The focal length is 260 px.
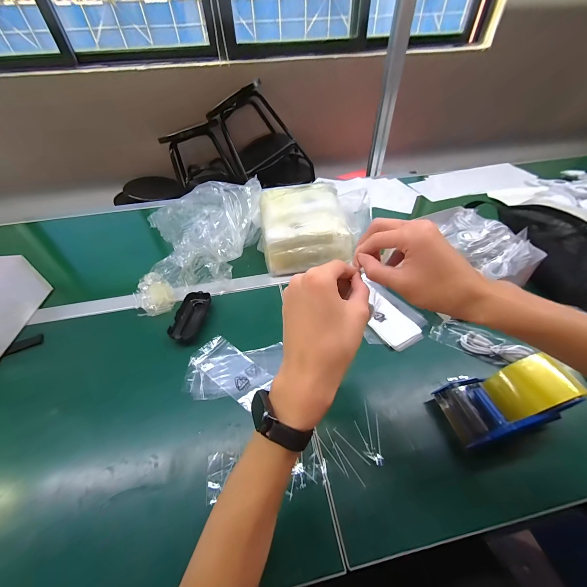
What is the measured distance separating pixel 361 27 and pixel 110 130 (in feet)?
5.285

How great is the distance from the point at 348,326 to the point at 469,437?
26.3 cm

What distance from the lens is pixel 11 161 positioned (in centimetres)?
151.7

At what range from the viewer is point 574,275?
1.597 ft

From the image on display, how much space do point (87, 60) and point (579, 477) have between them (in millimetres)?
2180

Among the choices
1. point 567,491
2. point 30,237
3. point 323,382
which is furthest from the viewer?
point 30,237

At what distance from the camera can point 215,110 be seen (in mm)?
1306

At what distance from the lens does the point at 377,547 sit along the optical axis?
11.52 inches

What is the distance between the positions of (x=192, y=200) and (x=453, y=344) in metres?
0.619

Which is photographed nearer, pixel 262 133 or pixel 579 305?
pixel 579 305

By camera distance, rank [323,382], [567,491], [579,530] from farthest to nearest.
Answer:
[579,530]
[567,491]
[323,382]

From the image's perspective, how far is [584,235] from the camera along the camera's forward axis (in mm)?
503

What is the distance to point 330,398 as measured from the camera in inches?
8.33

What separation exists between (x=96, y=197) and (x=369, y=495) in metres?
2.307

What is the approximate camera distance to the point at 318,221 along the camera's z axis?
0.547m

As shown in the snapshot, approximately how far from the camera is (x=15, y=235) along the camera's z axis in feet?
4.950

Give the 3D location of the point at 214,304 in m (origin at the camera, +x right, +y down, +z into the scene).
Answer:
(-0.164, 0.023, 0.544)

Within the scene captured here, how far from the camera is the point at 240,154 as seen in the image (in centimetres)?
154.1

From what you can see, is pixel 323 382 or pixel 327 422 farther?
pixel 327 422

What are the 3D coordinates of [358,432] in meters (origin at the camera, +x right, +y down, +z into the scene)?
(0.089, 0.192, 0.359)

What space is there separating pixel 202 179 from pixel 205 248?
111.9cm

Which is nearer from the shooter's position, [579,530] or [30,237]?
[579,530]

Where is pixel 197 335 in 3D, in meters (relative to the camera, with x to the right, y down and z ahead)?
(-0.185, 0.082, 0.502)
